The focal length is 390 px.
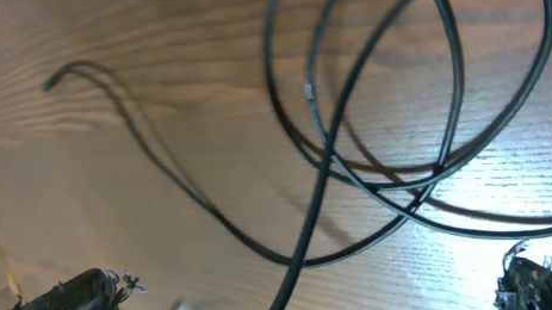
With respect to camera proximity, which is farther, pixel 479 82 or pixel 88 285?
pixel 479 82

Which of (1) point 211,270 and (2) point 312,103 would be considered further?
(1) point 211,270

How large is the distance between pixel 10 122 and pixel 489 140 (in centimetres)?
53.9

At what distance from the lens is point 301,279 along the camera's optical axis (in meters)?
0.298

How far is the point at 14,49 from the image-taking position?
426 millimetres

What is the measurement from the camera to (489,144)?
0.188 meters

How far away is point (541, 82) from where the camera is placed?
0.547ft

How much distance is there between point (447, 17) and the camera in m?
0.179

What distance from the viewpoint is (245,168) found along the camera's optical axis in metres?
0.292

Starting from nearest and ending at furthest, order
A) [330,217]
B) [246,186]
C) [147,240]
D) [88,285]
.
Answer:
1. [88,285]
2. [330,217]
3. [246,186]
4. [147,240]

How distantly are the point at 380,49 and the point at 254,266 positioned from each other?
0.207 m

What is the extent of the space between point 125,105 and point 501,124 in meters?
0.295

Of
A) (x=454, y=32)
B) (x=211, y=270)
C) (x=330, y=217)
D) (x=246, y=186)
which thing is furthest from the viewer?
(x=211, y=270)

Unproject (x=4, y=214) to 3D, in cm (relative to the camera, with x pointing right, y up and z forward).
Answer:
(-43.1, -9.4, 63.1)

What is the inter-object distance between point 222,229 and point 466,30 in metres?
0.239

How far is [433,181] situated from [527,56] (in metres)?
0.075

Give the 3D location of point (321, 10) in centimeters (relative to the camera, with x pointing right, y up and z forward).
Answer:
(2.5, 8.1, 21.5)

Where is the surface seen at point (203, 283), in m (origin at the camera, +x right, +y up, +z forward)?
(-0.070, -0.125, 0.378)

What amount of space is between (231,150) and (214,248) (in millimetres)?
106

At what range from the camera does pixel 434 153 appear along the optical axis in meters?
0.205

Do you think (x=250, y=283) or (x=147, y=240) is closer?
(x=250, y=283)

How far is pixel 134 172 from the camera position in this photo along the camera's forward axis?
1.240 ft

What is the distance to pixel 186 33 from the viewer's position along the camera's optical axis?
0.913 ft
